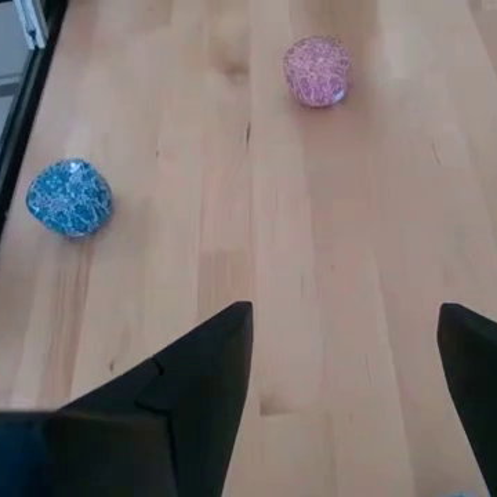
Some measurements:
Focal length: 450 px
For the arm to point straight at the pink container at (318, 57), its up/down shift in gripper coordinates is 7.4 cm up.
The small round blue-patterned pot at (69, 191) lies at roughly 36.3 cm from the camera.
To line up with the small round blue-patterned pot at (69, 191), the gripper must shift left.
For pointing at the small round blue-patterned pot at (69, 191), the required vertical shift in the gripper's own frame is down.
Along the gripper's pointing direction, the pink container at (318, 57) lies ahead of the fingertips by 33.9 cm.
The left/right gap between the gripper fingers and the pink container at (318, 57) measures 0.3 cm to the left.
